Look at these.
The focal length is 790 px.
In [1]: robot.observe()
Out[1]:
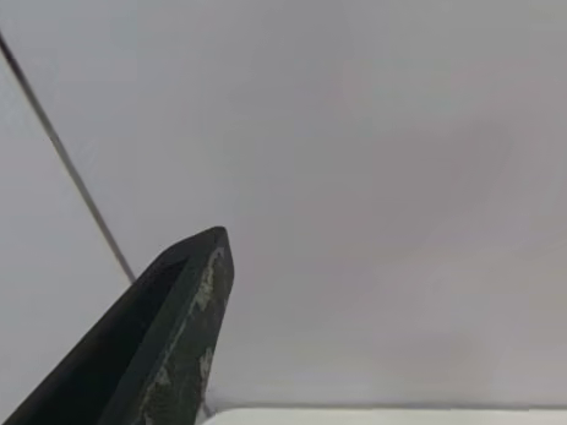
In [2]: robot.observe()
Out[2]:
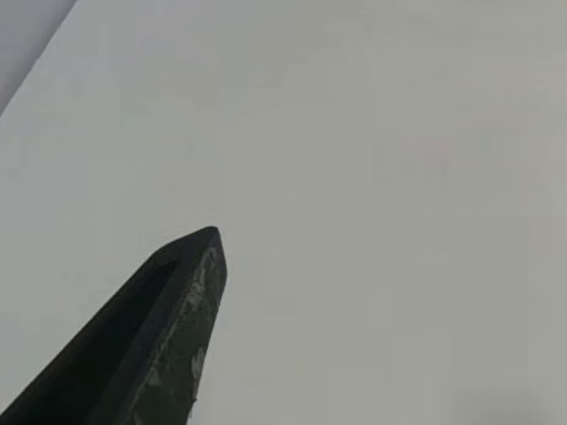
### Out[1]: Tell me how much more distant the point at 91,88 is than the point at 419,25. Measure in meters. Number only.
0.074

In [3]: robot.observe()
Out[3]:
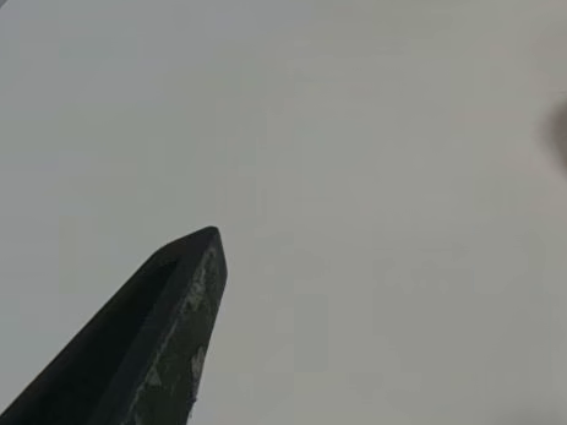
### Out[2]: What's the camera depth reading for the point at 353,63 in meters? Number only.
0.358

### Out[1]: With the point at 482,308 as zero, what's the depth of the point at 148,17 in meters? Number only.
-0.065

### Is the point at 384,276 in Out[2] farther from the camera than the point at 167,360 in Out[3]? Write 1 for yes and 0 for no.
1

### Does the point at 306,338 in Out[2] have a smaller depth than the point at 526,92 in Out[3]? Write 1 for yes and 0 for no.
1

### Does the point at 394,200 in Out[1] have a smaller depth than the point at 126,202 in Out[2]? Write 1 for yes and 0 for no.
0

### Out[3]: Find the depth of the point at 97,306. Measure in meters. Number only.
0.265

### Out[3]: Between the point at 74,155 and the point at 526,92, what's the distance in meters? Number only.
0.179

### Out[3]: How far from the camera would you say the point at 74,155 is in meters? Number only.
0.333

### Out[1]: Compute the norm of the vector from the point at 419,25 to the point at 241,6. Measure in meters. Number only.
0.077

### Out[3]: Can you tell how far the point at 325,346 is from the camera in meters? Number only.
0.230

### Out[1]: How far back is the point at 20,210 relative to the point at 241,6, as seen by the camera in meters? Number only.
0.104

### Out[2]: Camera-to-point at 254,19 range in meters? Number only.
0.403

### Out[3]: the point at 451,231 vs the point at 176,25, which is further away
point at 176,25

